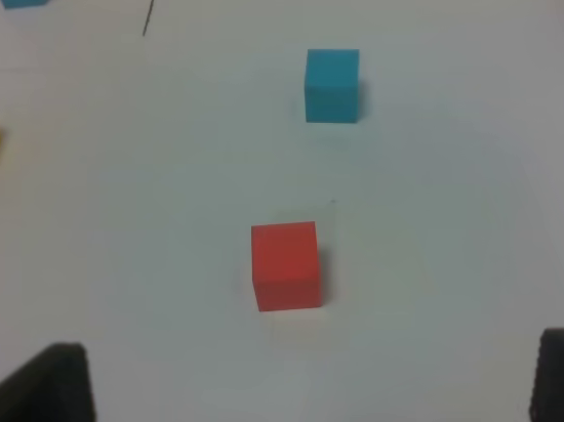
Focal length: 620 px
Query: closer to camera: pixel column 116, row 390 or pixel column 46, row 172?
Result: pixel column 116, row 390
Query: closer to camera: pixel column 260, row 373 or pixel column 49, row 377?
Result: pixel column 49, row 377
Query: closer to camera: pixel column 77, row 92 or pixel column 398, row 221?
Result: pixel column 398, row 221
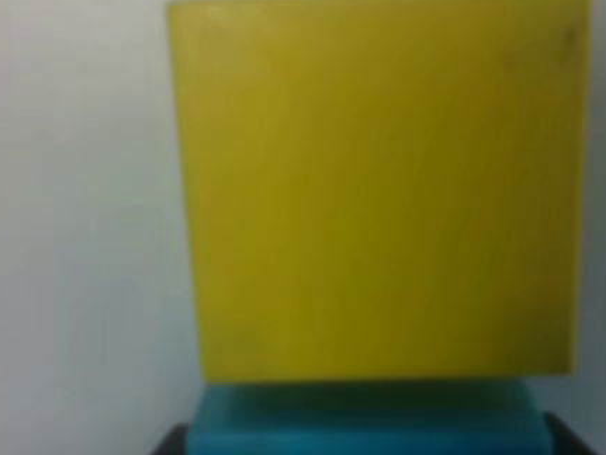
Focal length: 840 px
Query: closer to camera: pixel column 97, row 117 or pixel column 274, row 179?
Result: pixel column 274, row 179
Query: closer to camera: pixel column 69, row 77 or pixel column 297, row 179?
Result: pixel column 297, row 179
